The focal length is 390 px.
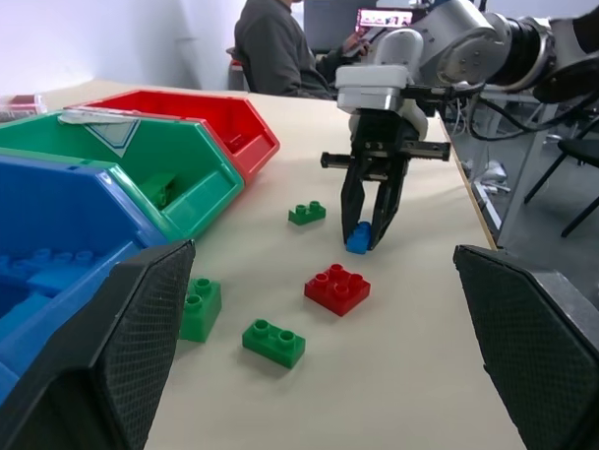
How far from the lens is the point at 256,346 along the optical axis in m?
0.214

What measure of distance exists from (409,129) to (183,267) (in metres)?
0.270

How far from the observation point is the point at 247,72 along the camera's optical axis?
112.4 centimetres

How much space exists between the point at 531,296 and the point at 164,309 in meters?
0.071

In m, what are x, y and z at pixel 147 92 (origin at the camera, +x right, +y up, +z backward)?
(-0.185, 0.161, -0.467)

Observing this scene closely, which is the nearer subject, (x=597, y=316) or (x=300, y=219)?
(x=597, y=316)

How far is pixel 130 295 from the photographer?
0.067 m

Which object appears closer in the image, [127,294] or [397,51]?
[127,294]

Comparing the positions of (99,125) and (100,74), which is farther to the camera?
(100,74)

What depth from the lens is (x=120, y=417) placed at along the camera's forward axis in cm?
6.0

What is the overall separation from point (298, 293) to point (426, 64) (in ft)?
0.709

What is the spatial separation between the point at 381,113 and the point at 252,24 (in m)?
0.965

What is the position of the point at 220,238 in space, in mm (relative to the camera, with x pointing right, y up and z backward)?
(-65, -11, -317)

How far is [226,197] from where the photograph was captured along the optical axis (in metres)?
0.317

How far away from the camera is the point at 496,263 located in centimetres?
8.3

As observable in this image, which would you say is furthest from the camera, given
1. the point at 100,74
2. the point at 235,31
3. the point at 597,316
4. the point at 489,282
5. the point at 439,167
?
the point at 235,31

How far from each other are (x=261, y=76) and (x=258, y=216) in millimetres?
859

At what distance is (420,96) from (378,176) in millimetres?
68

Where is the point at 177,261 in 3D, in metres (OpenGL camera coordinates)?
(-0.028, -0.008, -0.089)

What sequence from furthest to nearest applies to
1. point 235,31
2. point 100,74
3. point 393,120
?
1. point 235,31
2. point 100,74
3. point 393,120

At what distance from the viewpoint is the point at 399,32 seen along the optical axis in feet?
1.048

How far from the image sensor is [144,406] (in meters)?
0.068

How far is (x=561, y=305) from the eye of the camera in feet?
0.216
